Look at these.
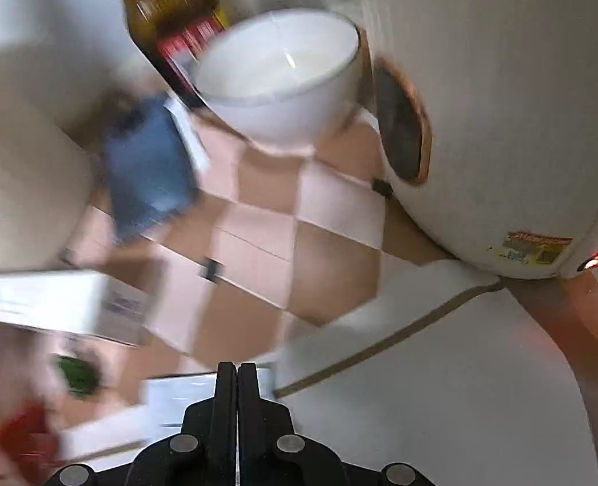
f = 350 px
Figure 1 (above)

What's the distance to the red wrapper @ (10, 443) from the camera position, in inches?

6.7 inches.

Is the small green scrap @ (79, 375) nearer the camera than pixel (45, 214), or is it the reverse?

The small green scrap @ (79, 375).

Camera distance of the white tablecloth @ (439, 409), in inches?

5.3 inches.

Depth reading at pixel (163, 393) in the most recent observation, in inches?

6.7 inches.

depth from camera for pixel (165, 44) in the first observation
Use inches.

8.2 inches.

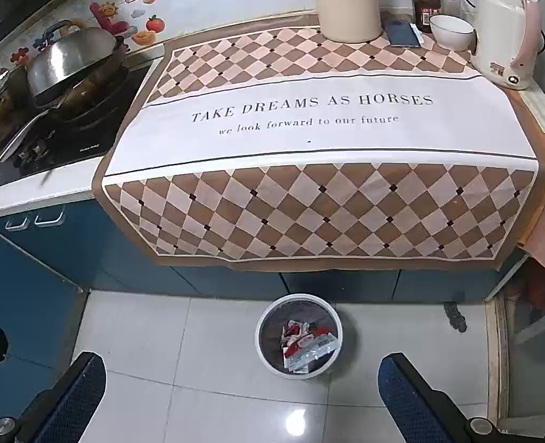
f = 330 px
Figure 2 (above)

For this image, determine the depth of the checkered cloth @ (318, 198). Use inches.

23.1 inches.

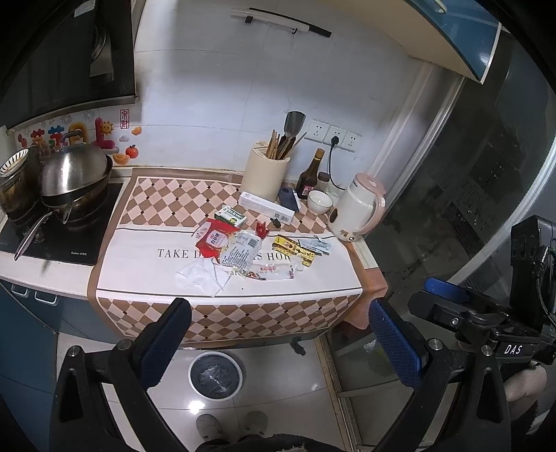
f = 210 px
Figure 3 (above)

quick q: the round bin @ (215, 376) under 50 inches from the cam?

Yes.

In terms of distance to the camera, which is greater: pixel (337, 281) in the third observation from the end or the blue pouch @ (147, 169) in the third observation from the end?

The blue pouch @ (147, 169) in the third observation from the end.

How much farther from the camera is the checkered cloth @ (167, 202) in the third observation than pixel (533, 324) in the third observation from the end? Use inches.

22.8 inches.

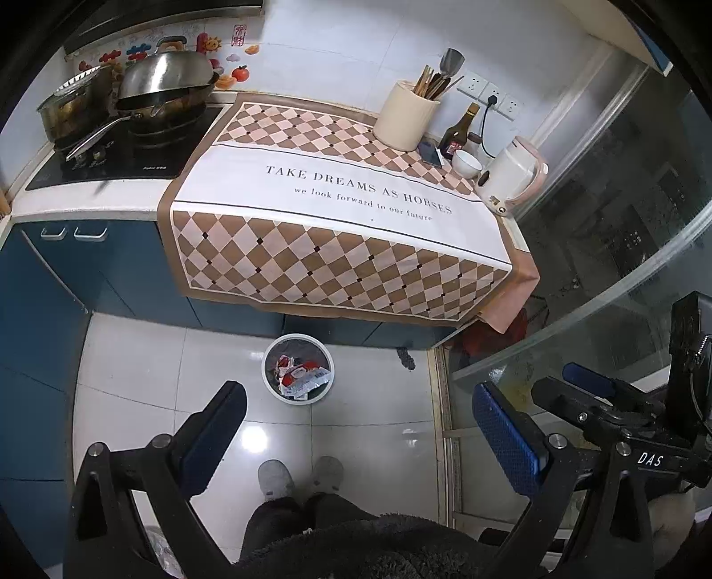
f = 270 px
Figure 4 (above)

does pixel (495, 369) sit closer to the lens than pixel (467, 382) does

Yes.

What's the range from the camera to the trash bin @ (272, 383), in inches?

36.3 inches.

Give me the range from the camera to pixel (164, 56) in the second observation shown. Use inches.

36.1 inches.

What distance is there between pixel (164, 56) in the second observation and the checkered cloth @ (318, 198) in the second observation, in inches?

28.3 inches.

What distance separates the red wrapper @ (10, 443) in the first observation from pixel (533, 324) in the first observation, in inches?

13.9 inches.

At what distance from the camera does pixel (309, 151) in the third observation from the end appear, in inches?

21.2 inches.

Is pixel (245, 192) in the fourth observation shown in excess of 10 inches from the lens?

Yes.

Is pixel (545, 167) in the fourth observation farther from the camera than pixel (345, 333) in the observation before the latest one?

No.

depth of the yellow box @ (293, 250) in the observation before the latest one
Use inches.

29.1 inches.

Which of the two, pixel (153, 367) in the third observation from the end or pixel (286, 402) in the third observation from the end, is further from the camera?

Pixel (153, 367) in the third observation from the end.

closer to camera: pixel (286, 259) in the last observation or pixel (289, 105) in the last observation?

Pixel (286, 259) in the last observation.

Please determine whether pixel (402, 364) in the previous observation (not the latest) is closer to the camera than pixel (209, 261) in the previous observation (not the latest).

Yes.

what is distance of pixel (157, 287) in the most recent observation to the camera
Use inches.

28.2 inches.

